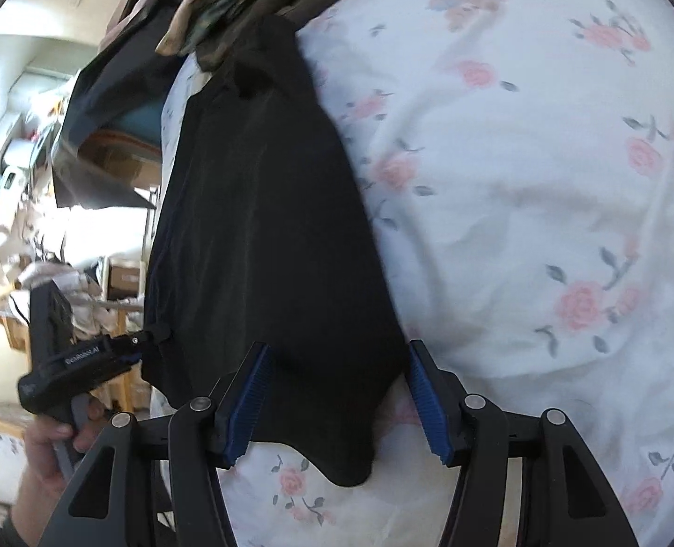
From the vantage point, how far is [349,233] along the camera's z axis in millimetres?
131

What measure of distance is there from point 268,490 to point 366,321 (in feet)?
0.504

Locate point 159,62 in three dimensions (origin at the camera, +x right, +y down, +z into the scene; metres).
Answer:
(-0.367, -0.436, 0.391)

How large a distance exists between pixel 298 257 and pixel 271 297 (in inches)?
0.96

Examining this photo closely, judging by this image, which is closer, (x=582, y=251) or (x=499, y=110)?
(x=582, y=251)

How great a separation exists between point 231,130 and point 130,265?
7.395 feet

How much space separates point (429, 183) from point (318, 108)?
3.63 inches

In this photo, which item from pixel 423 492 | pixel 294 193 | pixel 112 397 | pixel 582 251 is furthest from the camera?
pixel 112 397

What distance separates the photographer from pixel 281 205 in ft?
0.466

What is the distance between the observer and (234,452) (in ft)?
0.213

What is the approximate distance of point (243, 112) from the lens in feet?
0.709

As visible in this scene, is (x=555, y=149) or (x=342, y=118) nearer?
(x=555, y=149)

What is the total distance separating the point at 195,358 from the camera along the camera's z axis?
214 mm

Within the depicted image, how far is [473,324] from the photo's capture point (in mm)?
100

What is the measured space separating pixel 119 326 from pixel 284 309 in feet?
5.269

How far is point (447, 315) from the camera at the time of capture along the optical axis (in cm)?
10.8

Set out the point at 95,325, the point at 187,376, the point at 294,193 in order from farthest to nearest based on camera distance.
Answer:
the point at 95,325 > the point at 187,376 > the point at 294,193

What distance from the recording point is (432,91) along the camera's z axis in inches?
4.88

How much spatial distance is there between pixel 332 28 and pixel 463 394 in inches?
11.22

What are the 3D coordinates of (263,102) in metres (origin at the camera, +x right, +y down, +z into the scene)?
(-0.057, -0.132, 0.190)

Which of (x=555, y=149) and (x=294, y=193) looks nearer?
(x=555, y=149)

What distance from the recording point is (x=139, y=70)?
13.96 inches

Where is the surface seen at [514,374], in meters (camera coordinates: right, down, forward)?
(0.065, 0.037, 0.087)
